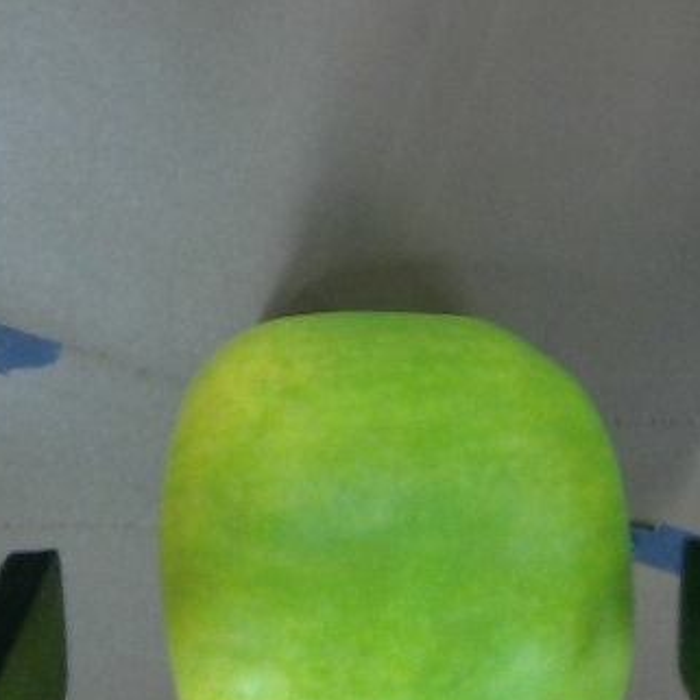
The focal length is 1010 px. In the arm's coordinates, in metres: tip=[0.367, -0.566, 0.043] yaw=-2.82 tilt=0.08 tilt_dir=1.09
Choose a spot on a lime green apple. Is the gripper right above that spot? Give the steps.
Lime green apple: at (395, 539)
Where the gripper would land: (364, 568)
Offset right in the image ~ 0.004 m
Offset up in the image ~ 0.018 m
Image right, in the arm's axes = (cos(yaw), sin(yaw)) = (cos(-2.82), sin(-2.82)) = (-0.949, -0.316)
Image up, in the arm's axes = (-sin(yaw), cos(yaw)) = (0.316, -0.949)
Move = offset right * image right + offset up * image up = 0.004 * (-0.949, -0.316) + 0.018 * (0.316, -0.949) = (0.002, -0.018) m
Target = tip + move = (0.367, -0.566) + (0.002, -0.018) = (0.369, -0.584) m
Length of the move = sqrt(0.002**2 + (-0.018)**2) = 0.018 m
Lined up (within 0.02 m)? 0.018 < 0.02, so yes
